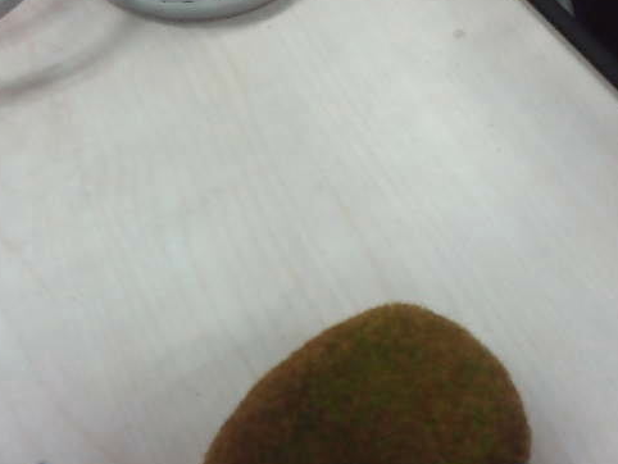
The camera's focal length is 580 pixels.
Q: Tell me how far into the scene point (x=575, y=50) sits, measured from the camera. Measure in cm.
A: 20
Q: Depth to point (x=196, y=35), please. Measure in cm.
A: 20
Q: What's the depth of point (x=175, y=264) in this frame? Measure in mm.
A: 166
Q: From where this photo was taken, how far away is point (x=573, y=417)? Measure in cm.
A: 15
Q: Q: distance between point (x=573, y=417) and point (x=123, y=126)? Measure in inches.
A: 6
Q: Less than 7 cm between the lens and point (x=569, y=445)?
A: nope
